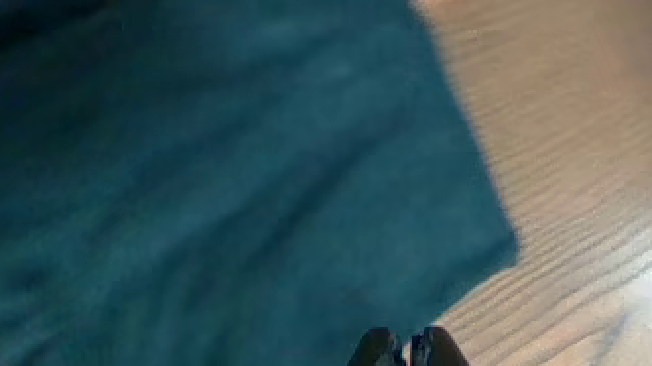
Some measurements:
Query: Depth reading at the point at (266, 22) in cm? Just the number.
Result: 20.9
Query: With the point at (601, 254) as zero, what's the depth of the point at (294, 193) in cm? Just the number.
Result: -10.5
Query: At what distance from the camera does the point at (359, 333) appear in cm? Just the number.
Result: 21.8
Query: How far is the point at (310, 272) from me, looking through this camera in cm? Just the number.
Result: 21.2
